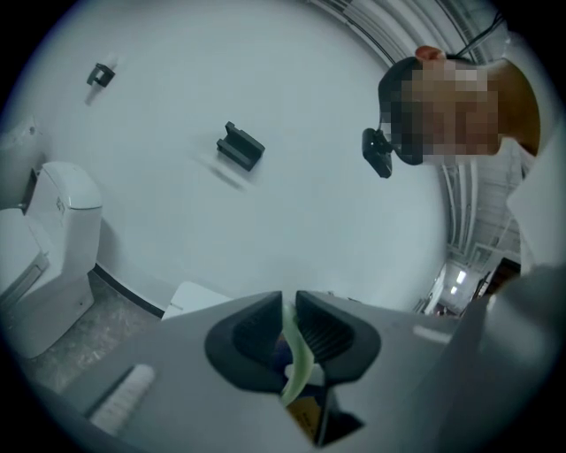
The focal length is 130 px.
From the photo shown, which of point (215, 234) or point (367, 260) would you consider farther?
point (367, 260)

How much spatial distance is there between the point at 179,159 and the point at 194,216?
0.25 metres

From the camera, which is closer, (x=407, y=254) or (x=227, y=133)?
(x=227, y=133)

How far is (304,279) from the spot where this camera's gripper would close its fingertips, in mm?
678

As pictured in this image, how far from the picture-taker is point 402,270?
1.08 m

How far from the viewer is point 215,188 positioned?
0.50 meters

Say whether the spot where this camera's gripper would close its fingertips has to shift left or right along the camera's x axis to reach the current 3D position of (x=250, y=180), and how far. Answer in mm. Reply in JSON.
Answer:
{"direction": "left", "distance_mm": 157}

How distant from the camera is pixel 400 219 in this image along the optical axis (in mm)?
866

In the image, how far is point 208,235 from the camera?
53.6 cm

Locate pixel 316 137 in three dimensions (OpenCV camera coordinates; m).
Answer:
(0.143, -0.423, 0.554)

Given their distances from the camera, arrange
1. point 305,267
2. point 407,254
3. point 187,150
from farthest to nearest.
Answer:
1. point 407,254
2. point 305,267
3. point 187,150

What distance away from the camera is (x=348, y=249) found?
765 mm

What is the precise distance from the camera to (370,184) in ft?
2.30

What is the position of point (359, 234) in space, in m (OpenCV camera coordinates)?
(0.456, 0.051, 0.763)

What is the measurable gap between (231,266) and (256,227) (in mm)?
230

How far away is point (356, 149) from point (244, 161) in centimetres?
60.0

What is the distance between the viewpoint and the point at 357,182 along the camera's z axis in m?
0.67

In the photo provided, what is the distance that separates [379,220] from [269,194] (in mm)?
749

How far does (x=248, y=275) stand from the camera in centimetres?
63.3

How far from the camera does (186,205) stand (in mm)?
481

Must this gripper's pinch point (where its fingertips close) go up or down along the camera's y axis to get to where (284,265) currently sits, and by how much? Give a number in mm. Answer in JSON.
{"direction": "down", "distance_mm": 151}

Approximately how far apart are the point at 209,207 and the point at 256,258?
31.6cm

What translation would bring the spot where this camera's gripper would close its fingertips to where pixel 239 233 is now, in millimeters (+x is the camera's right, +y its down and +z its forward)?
(-216, -24, 462)

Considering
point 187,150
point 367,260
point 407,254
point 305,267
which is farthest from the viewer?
point 407,254

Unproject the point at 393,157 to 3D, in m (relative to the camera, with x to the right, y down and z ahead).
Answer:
(0.735, -0.473, 0.707)

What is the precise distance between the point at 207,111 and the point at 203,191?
347mm

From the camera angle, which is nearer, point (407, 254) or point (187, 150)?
point (187, 150)
